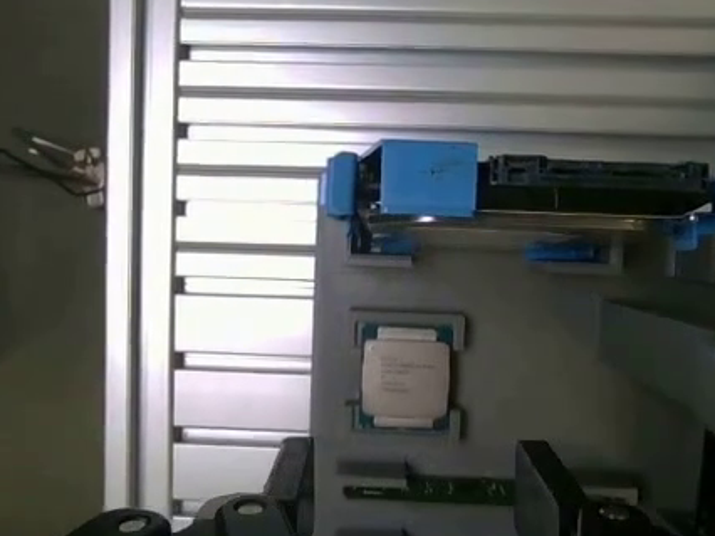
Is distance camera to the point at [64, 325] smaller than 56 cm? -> no
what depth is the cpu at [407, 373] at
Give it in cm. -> approx. 32.0 cm
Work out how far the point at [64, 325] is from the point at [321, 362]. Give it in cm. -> approx. 97.9 cm
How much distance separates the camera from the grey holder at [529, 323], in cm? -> approx. 33.0 cm
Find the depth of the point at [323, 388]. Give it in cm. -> approx. 33.6 cm
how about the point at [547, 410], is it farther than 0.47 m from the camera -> no
